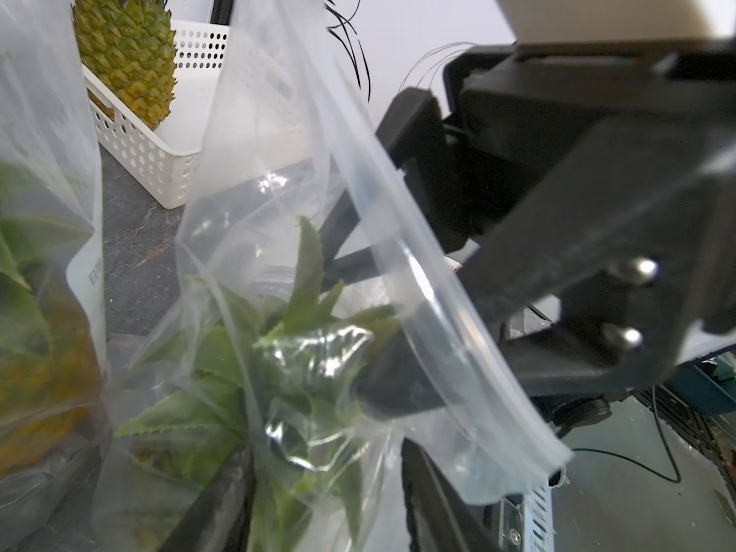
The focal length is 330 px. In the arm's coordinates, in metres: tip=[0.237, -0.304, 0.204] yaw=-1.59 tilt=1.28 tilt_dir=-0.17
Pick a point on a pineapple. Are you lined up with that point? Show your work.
Pineapple: pixel (120, 15)
Going straight down, the gripper lands at: (197, 543)
Error right in the picture ≈ -0.205 m
Error up in the picture ≈ 0.381 m
Picture right, in the arm's axes = (cos(yaw), sin(yaw)) = (cos(-1.59), sin(-1.59)) = (-0.019, -1.000)
Picture up, in the arm's axes = (-sin(yaw), cos(yaw)) = (1.000, -0.019)
Move = error right × picture right + error up × picture up = -0.205 × (-0.019, -1.000) + 0.381 × (1.000, -0.019) = (0.385, 0.198) m
New position = tip + move = (0.237, -0.304) + (0.385, 0.198) = (0.622, -0.106) m
Distance to move = √(0.385² + 0.198²) = 0.433 m
Lined up (within 0.02 m)? 0.433 ≥ 0.02, so no
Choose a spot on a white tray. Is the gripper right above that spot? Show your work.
White tray: pixel (159, 154)
Going straight down, the gripper lands at: (197, 543)
Error right in the picture ≈ -0.125 m
Error up in the picture ≈ 0.277 m
Picture right, in the arm's axes = (cos(yaw), sin(yaw)) = (cos(-1.59), sin(-1.59)) = (-0.019, -1.000)
Picture up, in the arm's axes = (-sin(yaw), cos(yaw)) = (1.000, -0.019)
Move = error right × picture right + error up × picture up = -0.125 × (-0.019, -1.000) + 0.277 × (1.000, -0.019) = (0.279, 0.120) m
New position = tip + move = (0.237, -0.304) + (0.279, 0.120) = (0.516, -0.184) m
Distance to move = √(0.279² + 0.120²) = 0.304 m
Lined up (within 0.02 m)? 0.304 ≥ 0.02, so no
